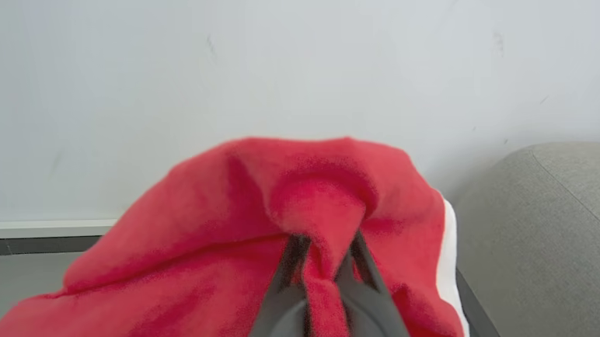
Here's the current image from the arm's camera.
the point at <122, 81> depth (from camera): 51 centimeters.
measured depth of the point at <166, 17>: 47 centimeters.
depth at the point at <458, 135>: 69 centimeters.
